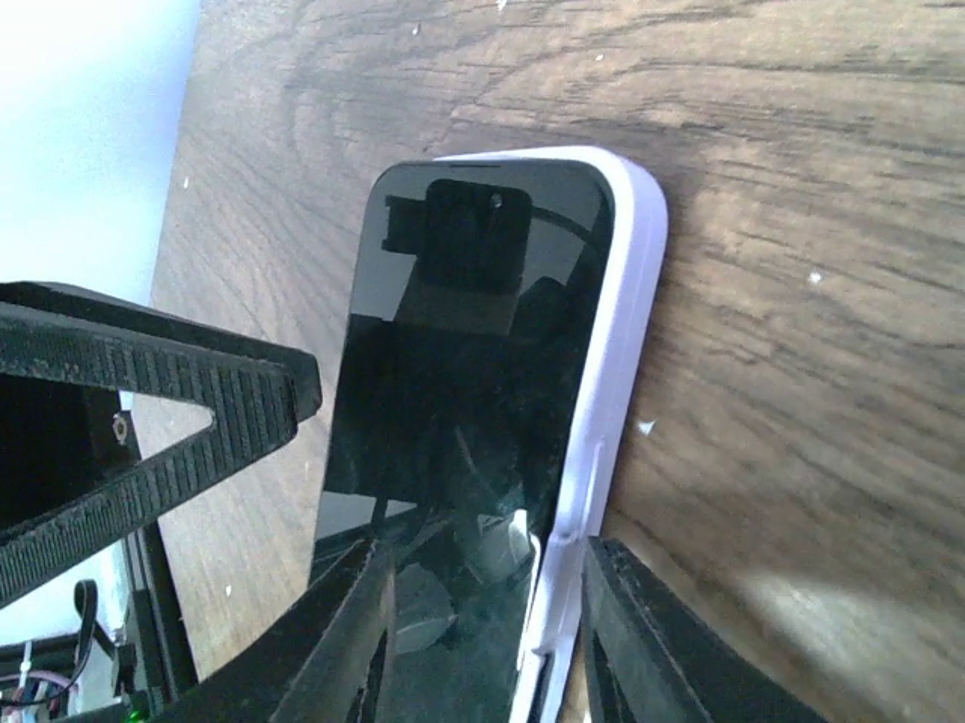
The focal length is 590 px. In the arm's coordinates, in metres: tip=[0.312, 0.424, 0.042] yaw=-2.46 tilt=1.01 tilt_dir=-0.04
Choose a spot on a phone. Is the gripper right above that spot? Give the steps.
Phone: at (507, 270)
Spot straight below the gripper: (531, 566)
Gap right in the image ~ -0.002 m
Gap up in the image ~ 0.053 m
Image right, in the arm's axes = (cos(yaw), sin(yaw)) = (cos(-2.46), sin(-2.46)) = (-0.777, -0.630)
Image up, in the arm's axes = (-sin(yaw), cos(yaw)) = (0.630, -0.777)
Move = gap right * image right + gap up * image up = -0.002 * (-0.777, -0.630) + 0.053 * (0.630, -0.777) = (0.035, -0.040) m
New position = tip + move = (0.312, 0.424) + (0.035, -0.040) = (0.347, 0.384) m
Distance to move = sqrt(0.035**2 + (-0.040)**2) = 0.053 m
Lined up (within 0.02 m)? 0.053 >= 0.02, so no
